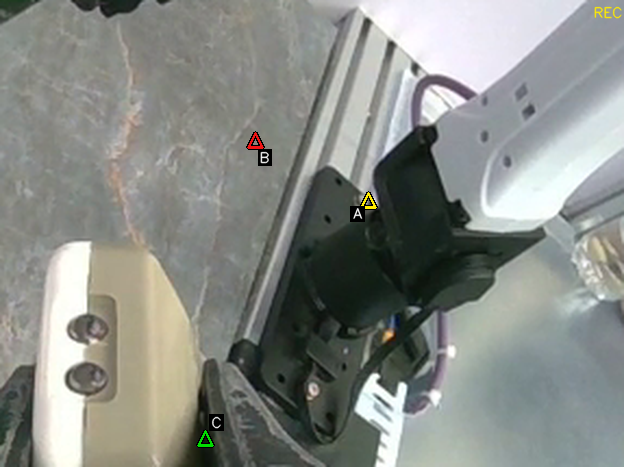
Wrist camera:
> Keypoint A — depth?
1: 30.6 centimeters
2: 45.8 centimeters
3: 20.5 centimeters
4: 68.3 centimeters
4
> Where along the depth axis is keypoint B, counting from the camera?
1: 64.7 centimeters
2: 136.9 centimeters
1
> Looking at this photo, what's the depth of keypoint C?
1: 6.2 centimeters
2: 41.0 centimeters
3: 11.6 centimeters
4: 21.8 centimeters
3
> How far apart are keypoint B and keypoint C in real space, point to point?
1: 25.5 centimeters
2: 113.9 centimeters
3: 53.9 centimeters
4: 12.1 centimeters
3
